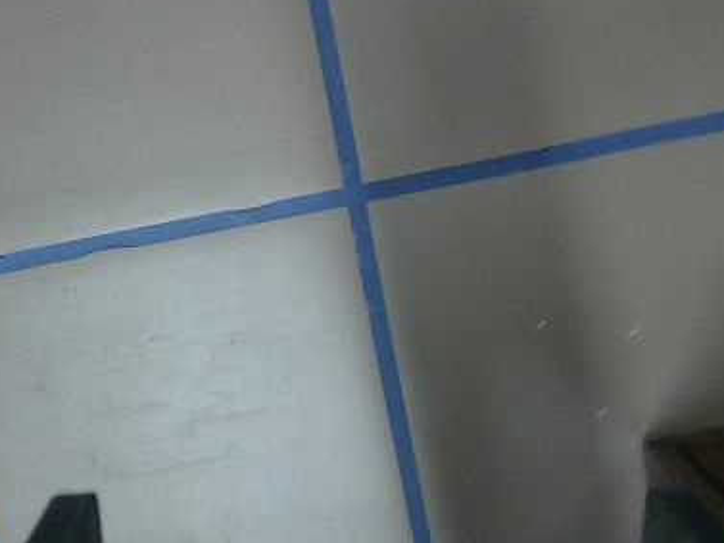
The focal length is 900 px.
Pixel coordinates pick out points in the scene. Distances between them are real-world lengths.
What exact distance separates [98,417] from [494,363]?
211 mm

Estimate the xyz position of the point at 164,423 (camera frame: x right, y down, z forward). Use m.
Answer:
(-0.105, 0.081, 0.473)

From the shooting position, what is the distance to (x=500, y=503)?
0.48 m

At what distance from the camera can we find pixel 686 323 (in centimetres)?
46.8

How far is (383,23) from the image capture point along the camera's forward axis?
43.9 cm

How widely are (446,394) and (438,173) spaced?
115 mm

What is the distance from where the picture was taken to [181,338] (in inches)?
18.32

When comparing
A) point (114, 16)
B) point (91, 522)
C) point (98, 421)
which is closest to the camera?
point (91, 522)

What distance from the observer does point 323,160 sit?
0.45 metres

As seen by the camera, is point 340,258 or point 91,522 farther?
point 340,258

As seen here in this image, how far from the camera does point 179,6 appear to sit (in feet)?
1.43

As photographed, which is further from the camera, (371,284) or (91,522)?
(371,284)

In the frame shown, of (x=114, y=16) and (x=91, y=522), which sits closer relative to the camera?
(x=91, y=522)

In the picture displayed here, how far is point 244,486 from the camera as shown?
48.0cm

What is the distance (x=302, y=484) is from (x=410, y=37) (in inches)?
9.39

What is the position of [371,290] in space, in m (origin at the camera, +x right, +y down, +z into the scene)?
(0.005, 0.010, 0.462)

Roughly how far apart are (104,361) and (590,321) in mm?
253

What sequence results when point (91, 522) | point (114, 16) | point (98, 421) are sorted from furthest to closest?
point (98, 421) > point (114, 16) > point (91, 522)

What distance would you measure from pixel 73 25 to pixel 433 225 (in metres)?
0.20

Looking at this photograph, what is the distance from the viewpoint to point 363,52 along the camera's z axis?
17.38 inches

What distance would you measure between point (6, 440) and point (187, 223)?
156 millimetres

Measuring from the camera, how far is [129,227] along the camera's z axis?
45.5 cm

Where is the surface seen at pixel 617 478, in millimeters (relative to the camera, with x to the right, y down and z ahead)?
(134, 110, 482)
